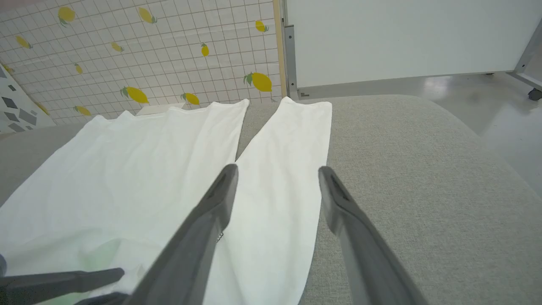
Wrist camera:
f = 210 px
Question: which one closer to camera, the spot at pixel (217, 210) or the spot at pixel (300, 108)?
Answer: The spot at pixel (217, 210).

Question: Which lies at the greater depth: the spot at pixel (458, 266) or the spot at pixel (348, 42)?
Answer: The spot at pixel (348, 42).

Question: What's the z-distance of the spot at pixel (238, 57) from the camera?
Answer: 83 cm.

Question: Find the distance between the spot at pixel (61, 162) and the camera.
Answer: 34 cm.

